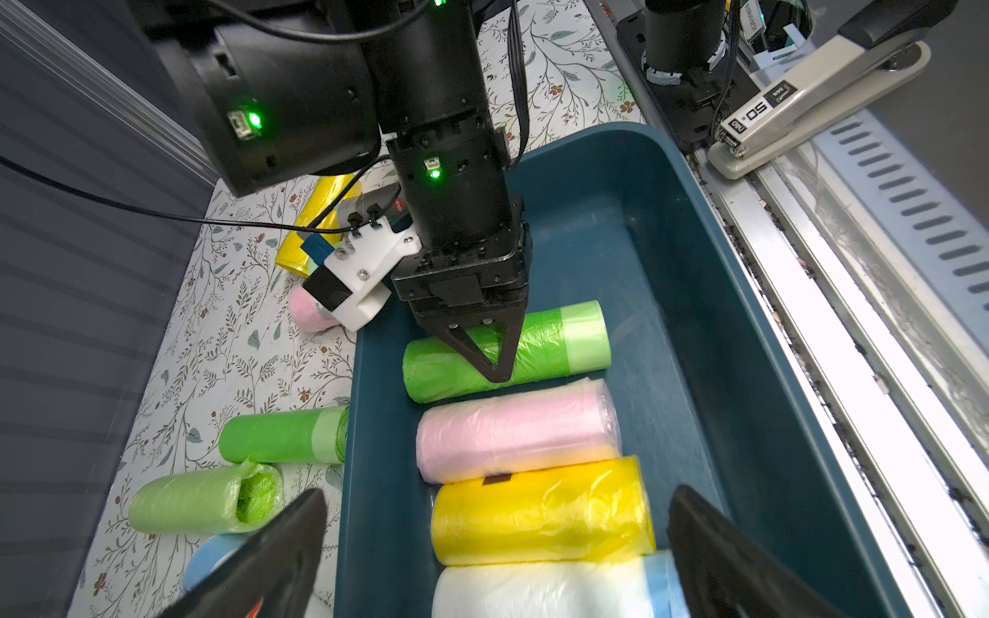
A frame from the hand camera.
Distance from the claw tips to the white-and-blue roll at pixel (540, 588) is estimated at one hundred twenty-two millimetres.
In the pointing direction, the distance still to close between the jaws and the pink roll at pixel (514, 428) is ninety-three millimetres.
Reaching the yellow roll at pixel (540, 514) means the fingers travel twenty-five millimetres right, ninety-two millimetres down and fifty-nine millimetres forward.
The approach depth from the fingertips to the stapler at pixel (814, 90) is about two hundred four millimetres.
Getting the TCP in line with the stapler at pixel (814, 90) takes two hundred thirteen millimetres right and one hundred five millimetres up.
